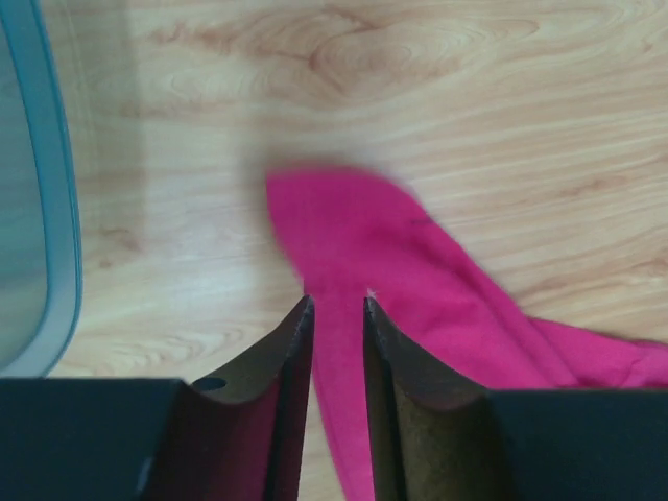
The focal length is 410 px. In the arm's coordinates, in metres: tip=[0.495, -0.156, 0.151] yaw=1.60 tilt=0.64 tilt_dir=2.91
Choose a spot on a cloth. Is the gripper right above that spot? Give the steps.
Cloth: at (353, 234)
Going straight down, the gripper lands at: (303, 237)
Offset right in the image ~ 0.033 m
Offset up in the image ~ 0.001 m
Image right, in the arm's axes = (cos(yaw), sin(yaw)) = (cos(1.60), sin(1.60)) = (-0.029, 1.000)
Image up, in the arm's axes = (-sin(yaw), cos(yaw)) = (-1.000, -0.029)
Move = offset right * image right + offset up * image up = 0.033 * (-0.029, 1.000) + 0.001 * (-1.000, -0.029) = (-0.002, 0.033) m
Goal = tip + move = (0.495, -0.156) + (-0.002, 0.033) = (0.493, -0.123) m
Length of the move = sqrt((-0.002)**2 + 0.033**2) = 0.033 m
Lined up (within 0.02 m)? 0.033 >= 0.02, so no
